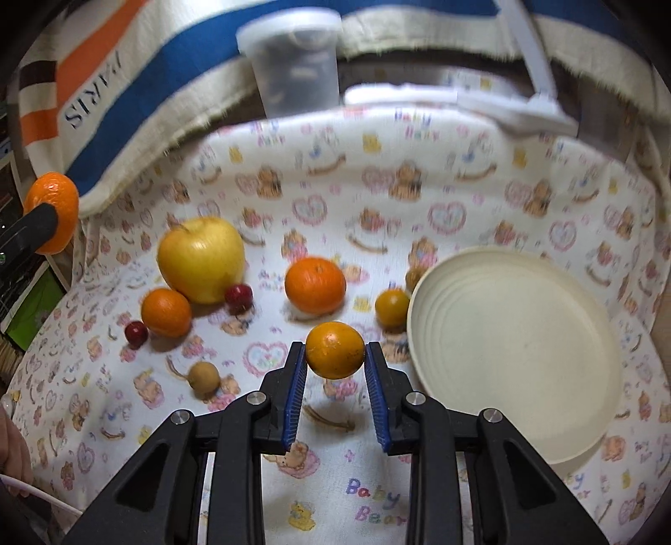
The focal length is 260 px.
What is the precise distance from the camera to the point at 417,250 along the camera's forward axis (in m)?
0.240

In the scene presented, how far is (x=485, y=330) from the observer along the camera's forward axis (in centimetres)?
17.5

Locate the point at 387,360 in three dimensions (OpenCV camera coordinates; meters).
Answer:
(0.037, 0.055, 0.175)

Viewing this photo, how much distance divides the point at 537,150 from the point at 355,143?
0.546ft

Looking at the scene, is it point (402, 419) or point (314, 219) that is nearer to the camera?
point (402, 419)

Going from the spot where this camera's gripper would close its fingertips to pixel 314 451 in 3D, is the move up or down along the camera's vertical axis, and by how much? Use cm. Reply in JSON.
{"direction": "down", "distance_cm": 6.5}

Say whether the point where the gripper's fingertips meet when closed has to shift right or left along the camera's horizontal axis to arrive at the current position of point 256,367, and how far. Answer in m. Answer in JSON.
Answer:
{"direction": "left", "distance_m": 0.061}

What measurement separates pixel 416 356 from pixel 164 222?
0.356 metres

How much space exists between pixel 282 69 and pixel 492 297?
0.278m

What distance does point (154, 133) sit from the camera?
7.36 inches

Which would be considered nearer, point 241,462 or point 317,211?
point 241,462

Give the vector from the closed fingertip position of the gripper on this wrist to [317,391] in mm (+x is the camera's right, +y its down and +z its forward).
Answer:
(-13, 37, 34)

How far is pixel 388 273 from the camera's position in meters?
0.242

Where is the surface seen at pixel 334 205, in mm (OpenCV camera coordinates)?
(-1, -75, 240)

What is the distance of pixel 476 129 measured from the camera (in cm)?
16.1

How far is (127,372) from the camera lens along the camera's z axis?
177mm

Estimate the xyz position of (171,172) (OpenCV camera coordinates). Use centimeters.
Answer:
(-20.3, -13.7, 24.9)

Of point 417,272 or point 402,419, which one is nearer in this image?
point 402,419

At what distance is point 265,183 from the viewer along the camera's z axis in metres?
0.240

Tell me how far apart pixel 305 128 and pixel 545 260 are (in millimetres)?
259

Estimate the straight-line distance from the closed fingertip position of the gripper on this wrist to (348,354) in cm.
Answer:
1.8

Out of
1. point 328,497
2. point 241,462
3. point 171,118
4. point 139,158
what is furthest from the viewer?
point 139,158

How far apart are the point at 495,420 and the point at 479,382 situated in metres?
0.097

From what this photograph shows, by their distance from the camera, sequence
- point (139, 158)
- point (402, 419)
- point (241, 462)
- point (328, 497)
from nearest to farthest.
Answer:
point (241, 462), point (402, 419), point (328, 497), point (139, 158)

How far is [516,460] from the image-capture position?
0.154ft

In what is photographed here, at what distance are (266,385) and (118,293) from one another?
1.112 feet

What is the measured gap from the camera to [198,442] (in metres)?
0.062
